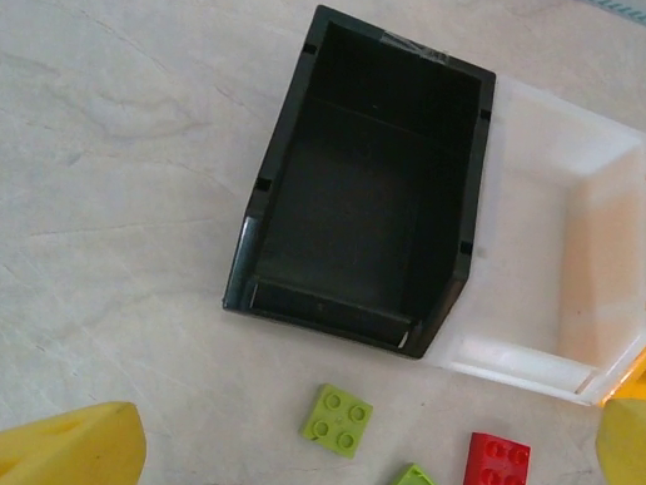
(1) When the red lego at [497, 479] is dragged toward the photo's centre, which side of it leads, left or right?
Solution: left
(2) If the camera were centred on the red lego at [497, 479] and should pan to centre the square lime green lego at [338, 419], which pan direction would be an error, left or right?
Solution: right
